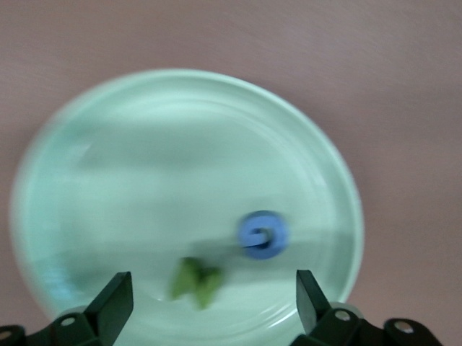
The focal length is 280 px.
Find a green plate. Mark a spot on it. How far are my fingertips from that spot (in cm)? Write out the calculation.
Where the fingertips would meet: at (214, 275), depth: about 16.4 cm
Green plate: at (143, 176), depth: about 17.0 cm
Forward = object depth - fingertip depth = 17.0 - 16.4 = 0.6 cm
Right of the fingertips: about -4.4 cm
Down from the fingertips: about -5.8 cm
Straight-line distance = sqrt(forward^2 + right^2 + down^2) = sqrt(0.6^2 + (-4.4)^2 + (-5.8)^2) = 7.3 cm
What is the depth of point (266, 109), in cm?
14.7
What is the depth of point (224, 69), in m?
0.156
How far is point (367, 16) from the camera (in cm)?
14.7
